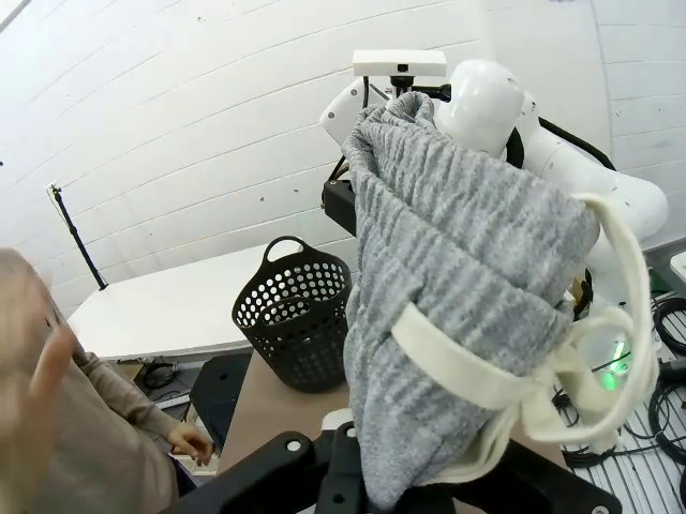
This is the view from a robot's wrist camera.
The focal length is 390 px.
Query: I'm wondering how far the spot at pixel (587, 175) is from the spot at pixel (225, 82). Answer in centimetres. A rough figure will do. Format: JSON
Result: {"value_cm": 156}
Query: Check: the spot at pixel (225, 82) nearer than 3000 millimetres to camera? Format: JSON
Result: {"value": true}
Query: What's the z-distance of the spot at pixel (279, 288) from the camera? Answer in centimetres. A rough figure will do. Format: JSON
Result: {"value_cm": 84}
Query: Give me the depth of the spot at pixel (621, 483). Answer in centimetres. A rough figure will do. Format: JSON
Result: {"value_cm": 48}
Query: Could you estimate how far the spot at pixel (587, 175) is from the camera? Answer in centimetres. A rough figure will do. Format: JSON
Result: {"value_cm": 66}
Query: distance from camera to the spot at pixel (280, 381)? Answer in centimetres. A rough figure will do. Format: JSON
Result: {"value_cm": 80}
